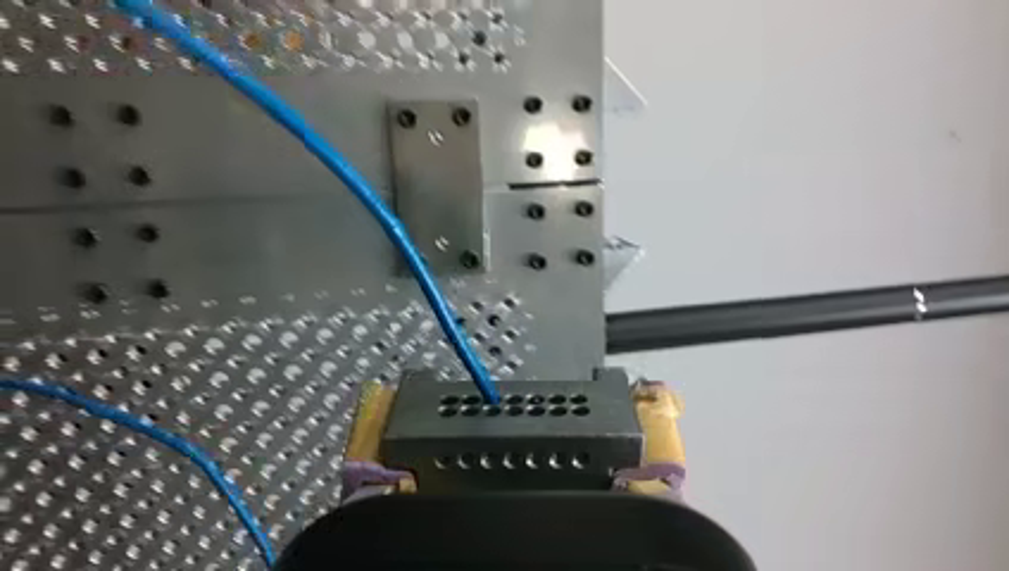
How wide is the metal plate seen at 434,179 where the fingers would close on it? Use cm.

4.9

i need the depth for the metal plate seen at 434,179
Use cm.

40.2

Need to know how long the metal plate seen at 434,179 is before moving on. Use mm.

97

